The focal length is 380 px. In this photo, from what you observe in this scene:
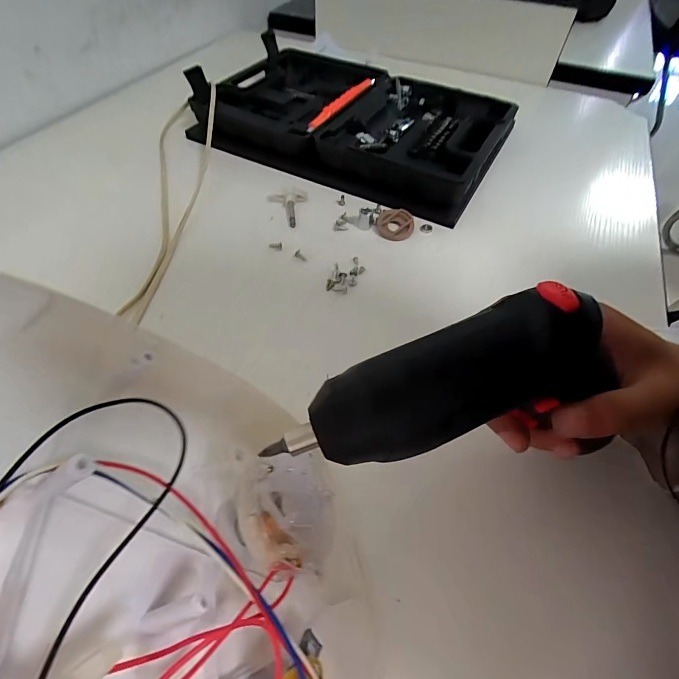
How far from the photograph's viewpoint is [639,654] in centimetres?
17.9

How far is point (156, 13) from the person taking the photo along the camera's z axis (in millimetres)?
539

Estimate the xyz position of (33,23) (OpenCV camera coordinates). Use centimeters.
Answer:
(-34.5, -35.5, 42.5)

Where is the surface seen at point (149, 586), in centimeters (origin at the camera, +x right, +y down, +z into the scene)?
(-6.8, 8.9, 13.6)

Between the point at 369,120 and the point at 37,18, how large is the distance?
389 millimetres

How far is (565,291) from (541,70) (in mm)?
616

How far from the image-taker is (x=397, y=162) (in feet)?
1.204

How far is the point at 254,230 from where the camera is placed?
36.0 cm

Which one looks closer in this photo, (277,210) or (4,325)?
(4,325)

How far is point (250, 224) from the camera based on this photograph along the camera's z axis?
36.8 centimetres

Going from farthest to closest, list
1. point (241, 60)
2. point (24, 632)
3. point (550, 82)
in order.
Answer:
1. point (241, 60)
2. point (550, 82)
3. point (24, 632)

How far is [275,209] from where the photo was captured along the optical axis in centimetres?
37.9

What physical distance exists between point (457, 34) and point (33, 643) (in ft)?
2.636

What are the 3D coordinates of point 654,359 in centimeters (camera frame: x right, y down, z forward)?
(14.4, 0.9, 17.3)

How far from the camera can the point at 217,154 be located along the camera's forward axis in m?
0.439

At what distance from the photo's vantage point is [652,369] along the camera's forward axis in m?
0.170

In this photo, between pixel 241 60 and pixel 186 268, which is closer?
pixel 186 268

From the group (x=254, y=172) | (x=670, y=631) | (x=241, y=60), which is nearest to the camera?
(x=670, y=631)

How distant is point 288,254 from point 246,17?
2.460 feet

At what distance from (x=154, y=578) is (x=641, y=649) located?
0.734 ft

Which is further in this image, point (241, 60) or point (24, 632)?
point (241, 60)

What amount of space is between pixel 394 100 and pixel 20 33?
429 millimetres

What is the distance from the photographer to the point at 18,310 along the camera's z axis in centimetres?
13.5
